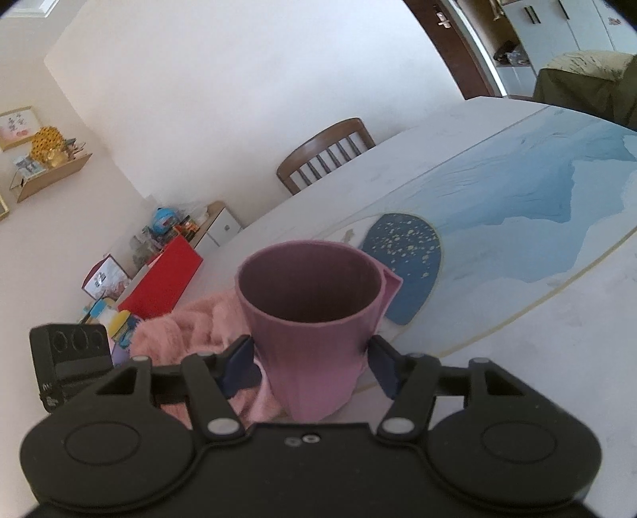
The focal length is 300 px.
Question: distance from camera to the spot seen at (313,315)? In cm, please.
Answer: Roughly 15.5 centimetres

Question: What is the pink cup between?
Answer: The pink cup is between the two black jaws of the gripper.

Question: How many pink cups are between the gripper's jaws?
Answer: One

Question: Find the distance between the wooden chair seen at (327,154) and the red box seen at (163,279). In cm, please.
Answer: Roughly 94.2 centimetres

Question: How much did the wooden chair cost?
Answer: The photo can't tell us what the chair cost.

